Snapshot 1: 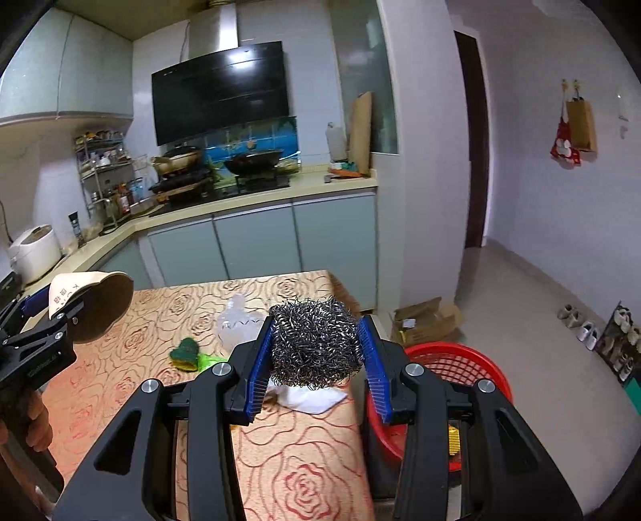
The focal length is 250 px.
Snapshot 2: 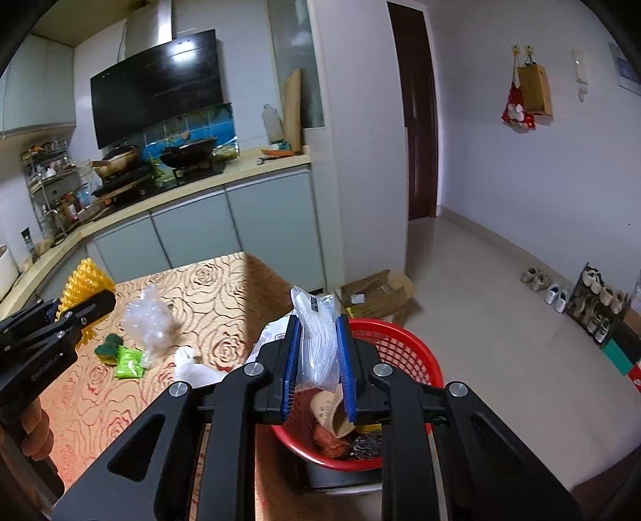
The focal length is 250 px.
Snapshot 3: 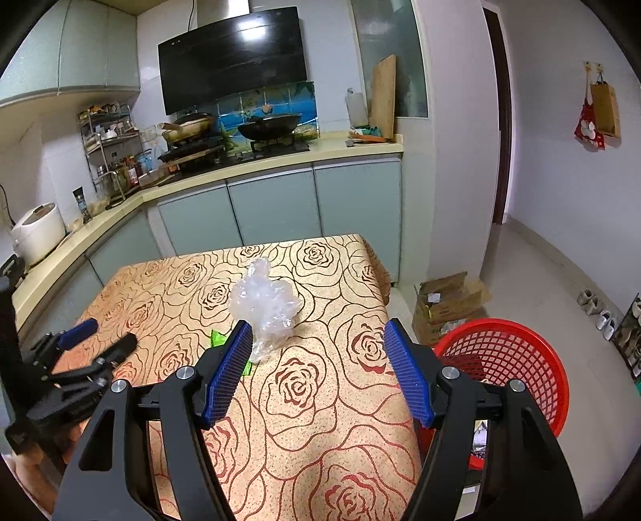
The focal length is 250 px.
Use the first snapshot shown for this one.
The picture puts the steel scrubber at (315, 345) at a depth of 0.105 m.
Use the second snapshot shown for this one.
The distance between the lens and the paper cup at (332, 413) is 0.287 m.
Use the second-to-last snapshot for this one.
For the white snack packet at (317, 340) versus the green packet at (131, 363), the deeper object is the green packet.
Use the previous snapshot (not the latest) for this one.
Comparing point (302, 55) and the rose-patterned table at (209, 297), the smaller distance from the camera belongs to the rose-patterned table at (209, 297).
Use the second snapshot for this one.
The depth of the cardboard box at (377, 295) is 1.028 m.
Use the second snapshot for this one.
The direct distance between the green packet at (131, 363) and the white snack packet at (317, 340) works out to 0.337 m.
